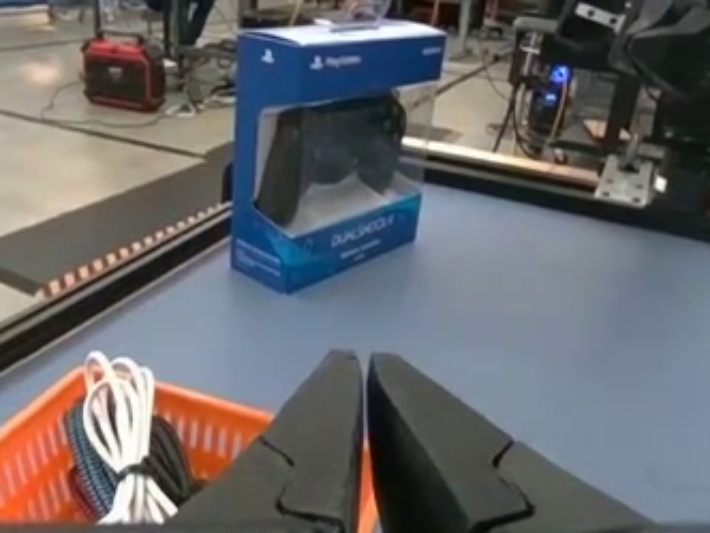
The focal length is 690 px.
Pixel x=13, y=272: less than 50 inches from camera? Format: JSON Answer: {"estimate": false}
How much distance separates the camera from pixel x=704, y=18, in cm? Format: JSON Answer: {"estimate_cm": 49.9}
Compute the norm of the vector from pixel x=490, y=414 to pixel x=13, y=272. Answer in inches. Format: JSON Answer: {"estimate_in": 103.7}
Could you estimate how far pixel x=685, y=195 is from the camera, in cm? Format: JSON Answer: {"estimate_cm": 74.6}
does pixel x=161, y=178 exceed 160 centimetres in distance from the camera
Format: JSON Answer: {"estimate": true}
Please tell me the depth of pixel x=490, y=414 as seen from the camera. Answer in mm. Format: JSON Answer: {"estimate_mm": 436}
